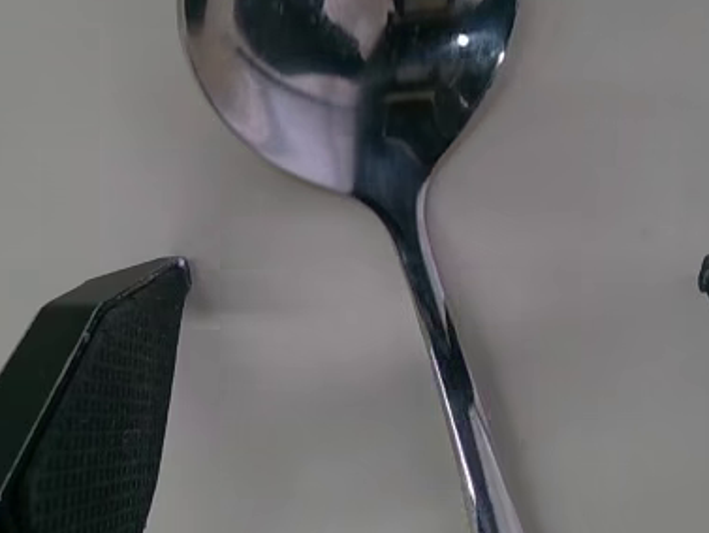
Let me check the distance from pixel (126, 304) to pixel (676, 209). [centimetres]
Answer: Somewhere around 8.5 centimetres.
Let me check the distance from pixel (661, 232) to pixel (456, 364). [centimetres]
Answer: Somewhere around 3.9 centimetres.
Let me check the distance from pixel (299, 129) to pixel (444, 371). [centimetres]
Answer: Somewhere around 4.2 centimetres.
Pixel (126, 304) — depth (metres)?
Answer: It's roughly 0.082 metres from the lens.
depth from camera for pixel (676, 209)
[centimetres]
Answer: That's 11.7 centimetres.
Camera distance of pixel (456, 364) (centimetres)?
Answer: Close to 11.3 centimetres.
